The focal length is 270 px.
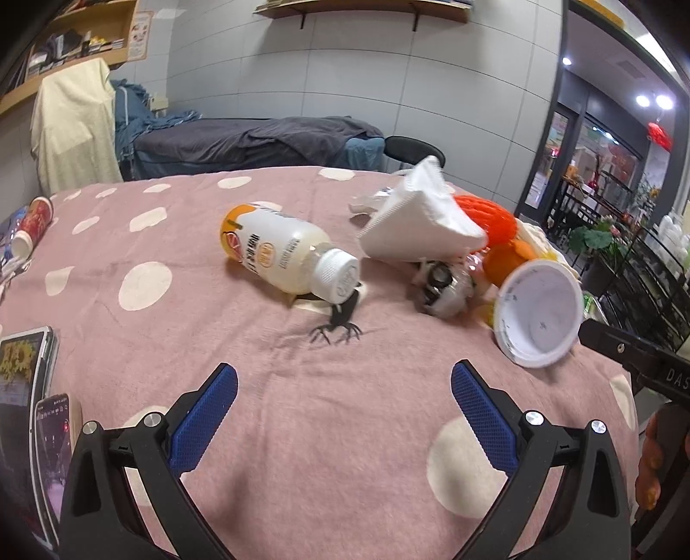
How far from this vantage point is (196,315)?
201 mm

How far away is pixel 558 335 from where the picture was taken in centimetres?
16.1

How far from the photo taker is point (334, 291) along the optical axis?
0.198m

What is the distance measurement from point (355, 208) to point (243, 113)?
1.862 m

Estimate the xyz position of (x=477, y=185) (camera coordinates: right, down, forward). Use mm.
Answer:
(687, -546, 1193)

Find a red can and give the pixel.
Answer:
[32, 224]

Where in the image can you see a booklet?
(22, 366)

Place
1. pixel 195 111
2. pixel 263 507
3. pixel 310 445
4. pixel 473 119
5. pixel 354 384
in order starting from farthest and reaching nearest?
pixel 195 111
pixel 473 119
pixel 354 384
pixel 310 445
pixel 263 507

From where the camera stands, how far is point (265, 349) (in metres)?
0.181

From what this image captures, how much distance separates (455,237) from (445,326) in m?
0.080

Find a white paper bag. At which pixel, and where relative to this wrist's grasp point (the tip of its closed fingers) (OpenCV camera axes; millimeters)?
(421,231), offset (62, -83, 80)

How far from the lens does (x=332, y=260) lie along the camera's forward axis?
0.633ft

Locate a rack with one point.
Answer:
(647, 267)

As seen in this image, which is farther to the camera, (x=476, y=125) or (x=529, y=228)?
(x=476, y=125)

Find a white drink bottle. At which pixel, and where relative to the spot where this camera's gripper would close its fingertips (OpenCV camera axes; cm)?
[285,254], offset (-4.7, -6.1, 6.8)

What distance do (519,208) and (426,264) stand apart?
1285 mm

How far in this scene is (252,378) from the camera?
0.161 metres

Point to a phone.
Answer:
(50, 448)

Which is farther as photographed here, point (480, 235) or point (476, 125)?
point (476, 125)

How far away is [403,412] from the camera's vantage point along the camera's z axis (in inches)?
5.84

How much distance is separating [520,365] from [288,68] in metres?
1.874

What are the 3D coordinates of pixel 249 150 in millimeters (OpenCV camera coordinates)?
(-354, -502, 820)

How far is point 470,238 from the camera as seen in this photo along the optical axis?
20.7 centimetres
